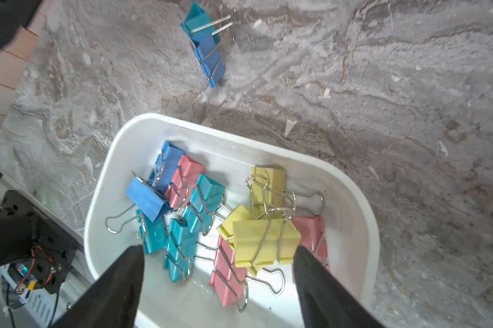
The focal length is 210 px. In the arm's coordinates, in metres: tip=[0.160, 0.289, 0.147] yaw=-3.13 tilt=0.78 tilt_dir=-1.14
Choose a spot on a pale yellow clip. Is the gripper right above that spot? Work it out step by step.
Pale yellow clip: at (250, 229)
Where the gripper would land: (262, 226)
Offset right in the picture ≈ -0.009 m
Offset up in the picture ≈ -0.002 m
Picture right, in the arm's axes = (cos(yaw), sin(yaw)) = (cos(-3.13), sin(-3.13)) = (-1.000, -0.012)
Picture up, in the arm's axes = (-sin(yaw), cos(yaw)) = (0.012, -1.000)
Move = offset right × picture right + offset up × picture up = -0.009 × (-1.000, -0.012) + (-0.002) × (0.012, -1.000) = (0.009, 0.002) m
Goal = tip + move = (0.160, 0.289) + (0.009, 0.002) = (0.169, 0.291) m
Distance to move = √(0.009² + 0.002²) = 0.009 m
Lined up (within 0.02 m)? 0.009 < 0.02, so yes
